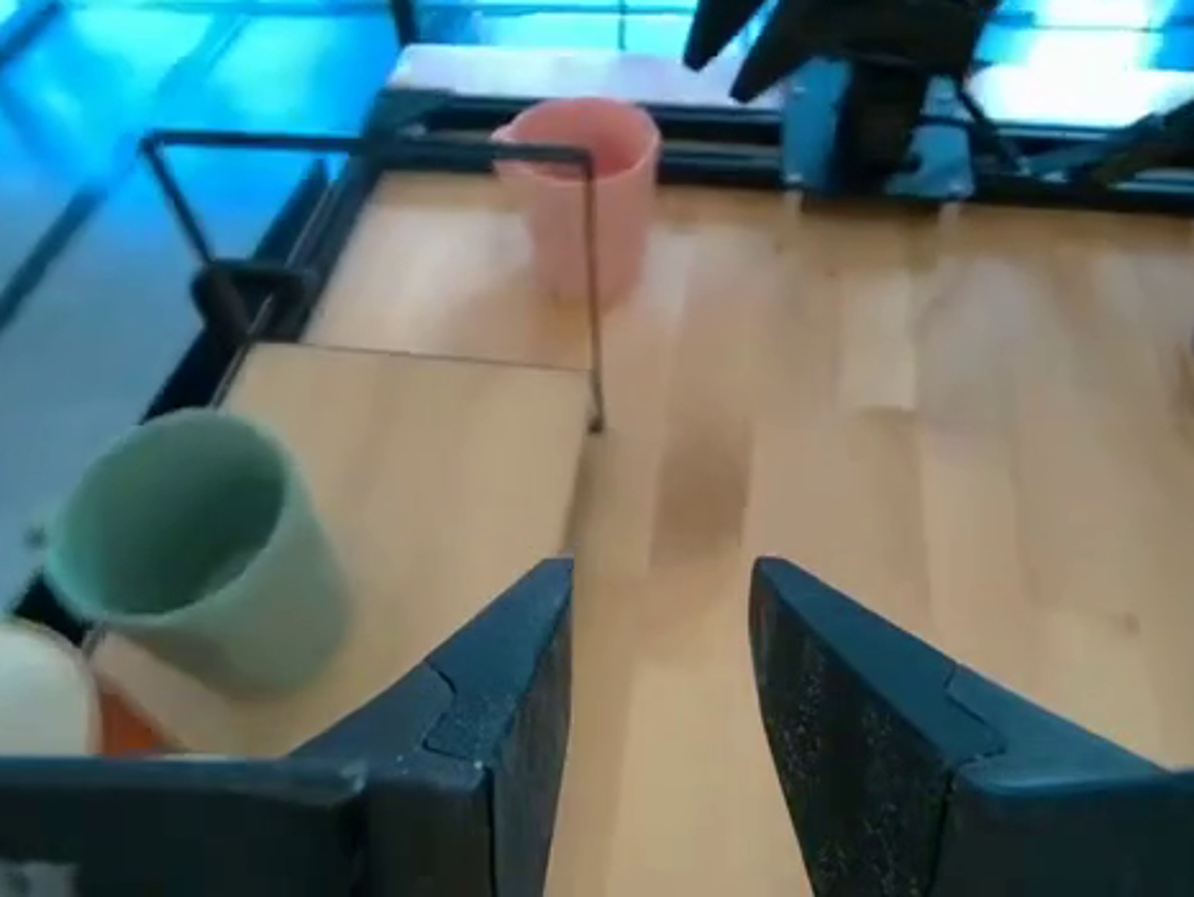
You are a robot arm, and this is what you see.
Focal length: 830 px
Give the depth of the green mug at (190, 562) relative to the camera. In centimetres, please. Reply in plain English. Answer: The estimated depth of the green mug at (190, 562) from the camera is 34.8 cm.
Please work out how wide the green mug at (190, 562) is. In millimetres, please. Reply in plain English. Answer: Measured across, the green mug at (190, 562) comes to 112 mm.
